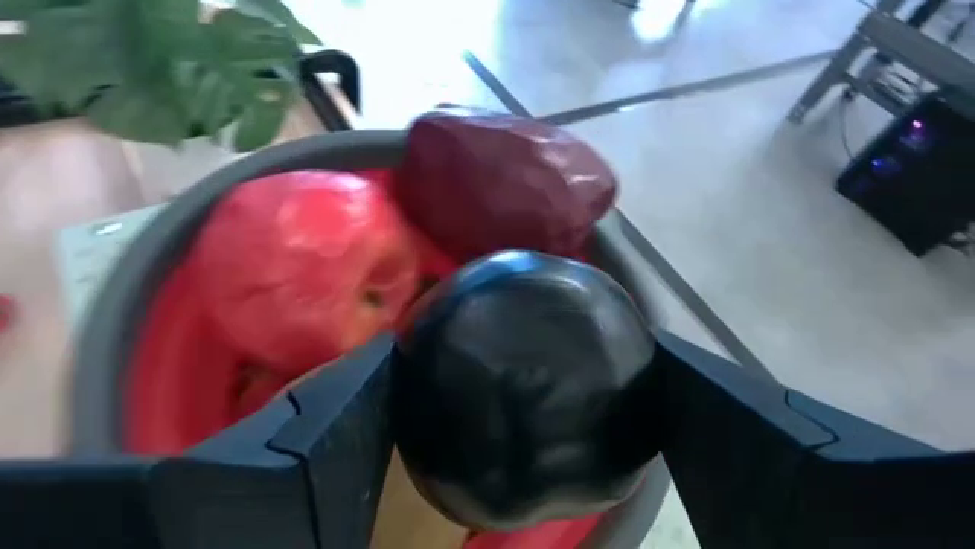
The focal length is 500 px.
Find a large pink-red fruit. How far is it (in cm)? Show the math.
Location: (306, 267)
Opposite edges: (209, 310), (400, 215)
Apparent size = √((400 − 209)² + (310 − 215)²) = 213 px
True size ≈ 7.1 cm
Distance from the camera = focal length × true size / apparent size = 500 × 7.1 / 213 = 16.7 cm
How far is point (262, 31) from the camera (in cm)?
32.3
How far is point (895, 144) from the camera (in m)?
2.032
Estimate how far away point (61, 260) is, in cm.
24.6
